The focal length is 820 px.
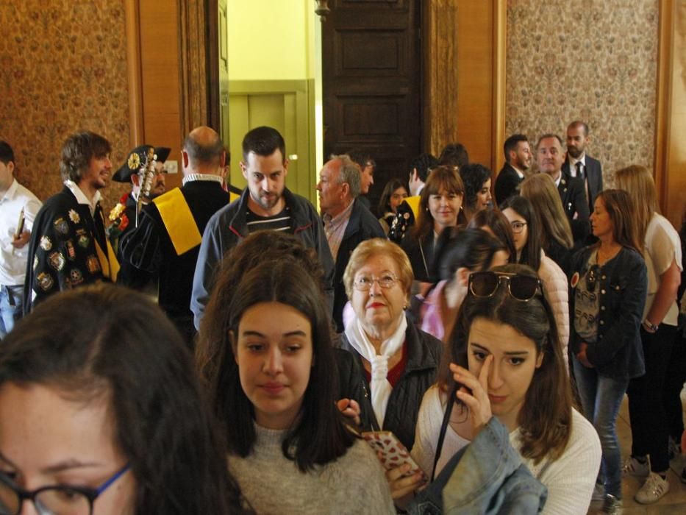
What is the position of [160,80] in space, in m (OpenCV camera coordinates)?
(-1.76, -1.71, 7.94)

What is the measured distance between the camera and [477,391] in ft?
6.05

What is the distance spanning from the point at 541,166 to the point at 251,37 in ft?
20.5

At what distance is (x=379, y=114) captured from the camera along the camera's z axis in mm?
8375

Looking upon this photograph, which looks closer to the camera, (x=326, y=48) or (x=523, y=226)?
(x=523, y=226)

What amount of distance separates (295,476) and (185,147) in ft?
10.0

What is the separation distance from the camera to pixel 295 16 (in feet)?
40.0

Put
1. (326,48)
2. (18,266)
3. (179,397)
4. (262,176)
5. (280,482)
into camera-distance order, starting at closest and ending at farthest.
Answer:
(179,397) < (280,482) < (262,176) < (18,266) < (326,48)

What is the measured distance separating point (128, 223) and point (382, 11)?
12.9 ft

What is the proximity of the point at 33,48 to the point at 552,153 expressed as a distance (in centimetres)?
498

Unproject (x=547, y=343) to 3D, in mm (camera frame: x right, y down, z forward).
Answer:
(543, 229, 2182)

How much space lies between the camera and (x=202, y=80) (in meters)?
7.97

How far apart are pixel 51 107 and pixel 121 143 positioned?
0.75m

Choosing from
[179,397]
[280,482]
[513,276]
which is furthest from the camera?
[513,276]

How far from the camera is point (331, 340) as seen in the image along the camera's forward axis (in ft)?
5.93

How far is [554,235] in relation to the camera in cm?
475

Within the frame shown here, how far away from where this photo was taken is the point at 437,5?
8039 millimetres

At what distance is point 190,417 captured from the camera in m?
1.05

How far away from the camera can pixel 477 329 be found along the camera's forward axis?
7.03ft

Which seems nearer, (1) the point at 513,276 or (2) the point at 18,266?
(1) the point at 513,276

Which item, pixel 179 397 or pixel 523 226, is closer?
pixel 179 397

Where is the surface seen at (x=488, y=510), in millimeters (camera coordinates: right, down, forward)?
(280, 487, 1578)

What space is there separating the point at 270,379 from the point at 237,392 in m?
0.14
